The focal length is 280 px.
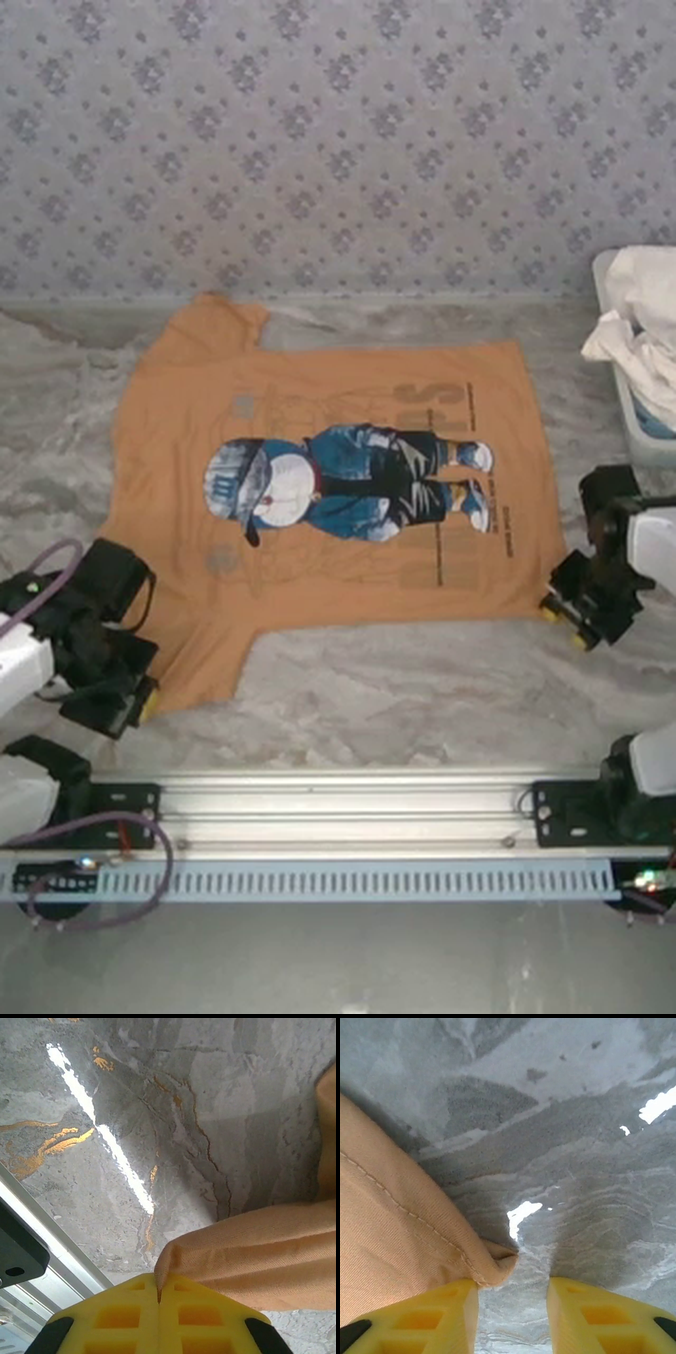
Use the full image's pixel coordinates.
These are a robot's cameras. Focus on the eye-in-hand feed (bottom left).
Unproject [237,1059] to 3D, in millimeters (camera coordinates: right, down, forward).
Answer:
(23, -42, 92)

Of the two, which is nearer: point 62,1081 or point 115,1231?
point 62,1081

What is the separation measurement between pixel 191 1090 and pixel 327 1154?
60 mm

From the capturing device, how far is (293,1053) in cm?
9.2

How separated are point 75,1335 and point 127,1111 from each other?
74 millimetres

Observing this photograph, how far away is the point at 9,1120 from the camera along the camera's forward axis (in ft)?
0.33

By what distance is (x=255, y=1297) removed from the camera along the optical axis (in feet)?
0.43

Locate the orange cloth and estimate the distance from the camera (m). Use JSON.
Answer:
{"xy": [263, 1256], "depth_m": 0.114}

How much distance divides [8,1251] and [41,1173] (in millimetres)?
52

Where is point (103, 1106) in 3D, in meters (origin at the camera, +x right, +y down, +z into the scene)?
(-0.024, -0.029, 0.099)

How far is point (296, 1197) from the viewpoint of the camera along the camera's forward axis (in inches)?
5.08

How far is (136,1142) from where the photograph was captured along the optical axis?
10.9 centimetres

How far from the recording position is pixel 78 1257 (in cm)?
15.0

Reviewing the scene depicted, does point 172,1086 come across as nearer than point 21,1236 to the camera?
Yes

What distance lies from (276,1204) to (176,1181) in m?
0.05

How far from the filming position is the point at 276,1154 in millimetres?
115

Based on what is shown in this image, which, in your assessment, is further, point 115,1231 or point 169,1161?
point 115,1231

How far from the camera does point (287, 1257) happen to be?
0.374ft
